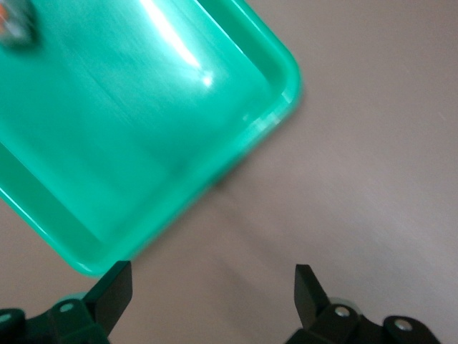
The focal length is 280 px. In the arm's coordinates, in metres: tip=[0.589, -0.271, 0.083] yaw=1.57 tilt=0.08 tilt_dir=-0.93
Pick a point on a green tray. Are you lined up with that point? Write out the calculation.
Green tray: at (137, 99)
Going straight down, the gripper lands at: (225, 231)
Offset right in the picture ≈ -0.072 m
Offset up in the picture ≈ 0.116 m
Picture right, in the arm's axes = (cos(yaw), sin(yaw)) = (cos(1.57), sin(1.57)) = (0.001, 1.000)
Picture up, in the arm's axes = (-sin(yaw), cos(yaw)) = (-1.000, 0.001)
Move = offset right × picture right + offset up × picture up = -0.072 × (0.001, 1.000) + 0.116 × (-1.000, 0.001) = (-0.116, -0.072) m
Goal = tip + move = (0.589, -0.271) + (-0.116, -0.072) = (0.473, -0.343) m
Distance to move = √((-0.116)² + (-0.072)²) = 0.137 m
Lined up (within 0.02 m)? 0.137 ≥ 0.02, so no
